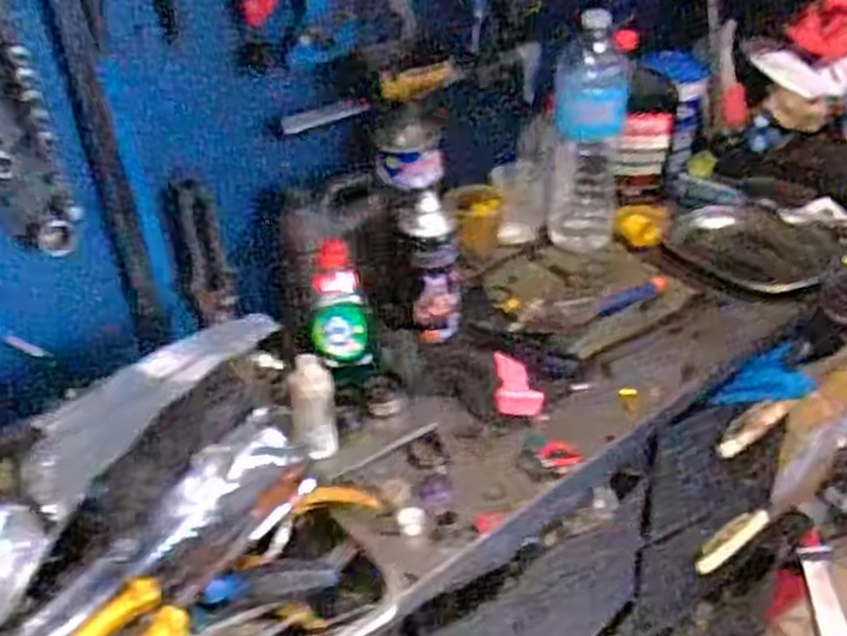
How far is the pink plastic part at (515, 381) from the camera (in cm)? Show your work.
Edge pixels: (509, 355), (509, 416)
Real span ≈ 6.7 cm
Span in the image = 416 − 355 = 61 px
Focal length ≈ 890 px
Depth = focal length × real span / span in the image = 890 × 6.7 / 61 = 97.8 cm
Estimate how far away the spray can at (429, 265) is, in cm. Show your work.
Edge pixels: (421, 190), (442, 342)
Real span ≈ 17.6 cm
Span in the image = √((442 − 421)² + (342 − 190)²) = 153 px
Depth = focal length × real span / span in the image = 890 × 17.6 / 153 = 102.4 cm
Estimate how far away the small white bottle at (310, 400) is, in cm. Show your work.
Edge pixels: (307, 353), (320, 460)
Real span ≈ 10.8 cm
Span in the image = √((320 − 307)² + (460 − 353)²) = 108 px
Depth = focal length × real span / span in the image = 890 × 10.8 / 108 = 89.0 cm
